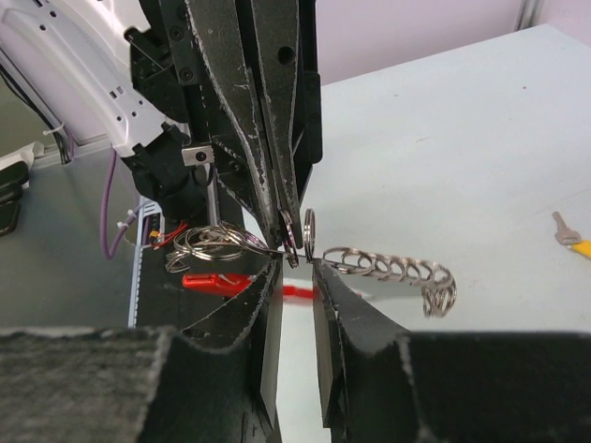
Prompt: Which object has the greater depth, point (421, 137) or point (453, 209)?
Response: point (421, 137)

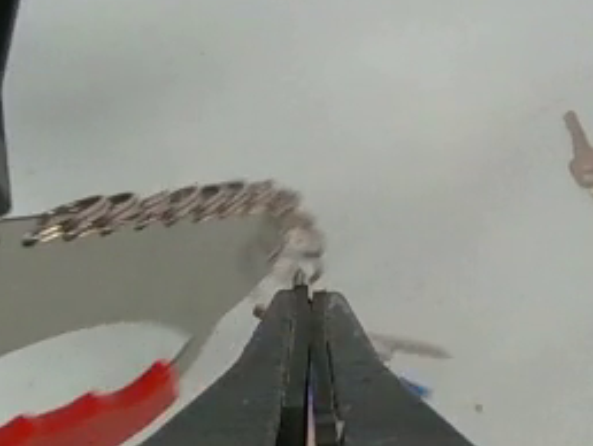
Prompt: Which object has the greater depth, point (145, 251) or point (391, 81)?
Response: point (391, 81)

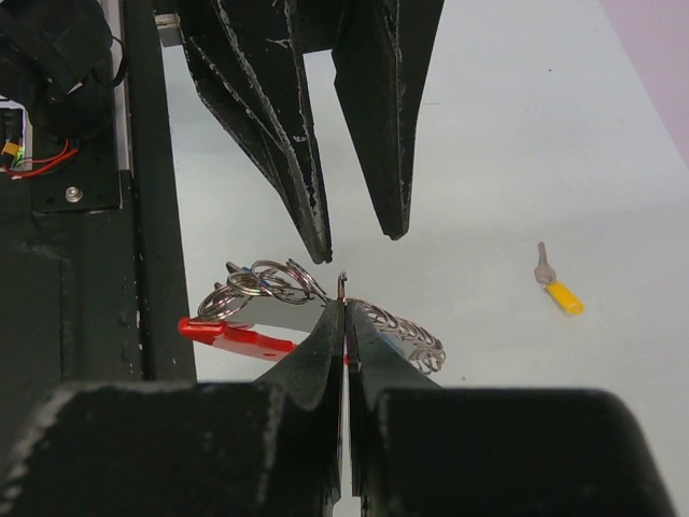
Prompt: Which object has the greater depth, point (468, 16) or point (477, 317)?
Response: point (468, 16)

